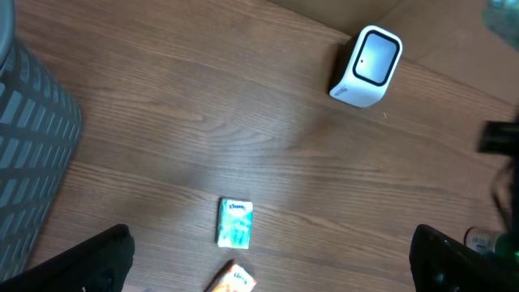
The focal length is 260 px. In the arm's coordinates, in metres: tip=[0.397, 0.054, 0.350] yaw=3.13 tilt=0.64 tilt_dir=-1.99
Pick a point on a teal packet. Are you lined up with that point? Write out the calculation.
Teal packet: pixel (235, 218)
Going straight down, the gripper lands at: (199, 191)
Error right in the image ≈ 0.056 m
Error up in the image ≈ -0.040 m
Image right, in the arm's axes = (cos(yaw), sin(yaw)) = (cos(3.13), sin(3.13)) = (-1.000, 0.012)
Image up, in the arm's axes = (-sin(yaw), cos(yaw)) = (-0.012, -1.000)
Move = error right × image right + error up × image up = 0.056 × (-1.000, 0.012) + (-0.040) × (-0.012, -1.000) = (-0.056, 0.041) m
New position = tip + move = (0.397, 0.054) + (-0.056, 0.041) = (0.341, 0.095) m
Distance to move = √((-0.056)² + 0.041²) = 0.069 m
Lined up (within 0.02 m)? 0.069 ≥ 0.02, so no
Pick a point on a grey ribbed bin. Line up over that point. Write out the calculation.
Grey ribbed bin: pixel (40, 113)
Going straight down, the gripper lands at: (199, 191)
Error right in the image ≈ -0.159 m
Error up in the image ≈ 0.080 m
Image right, in the arm's axes = (cos(yaw), sin(yaw)) = (cos(3.13), sin(3.13)) = (-1.000, 0.012)
Image up, in the arm's axes = (-sin(yaw), cos(yaw)) = (-0.012, -1.000)
Move = error right × image right + error up × image up = -0.159 × (-1.000, 0.012) + 0.080 × (-0.012, -1.000) = (0.158, -0.082) m
New position = tip + move = (0.397, 0.054) + (0.158, -0.082) = (0.555, -0.028) m
Distance to move = √(0.158² + (-0.082)²) = 0.178 m
Lined up before the move (within 0.02 m)? 0.178 ≥ 0.02, so no
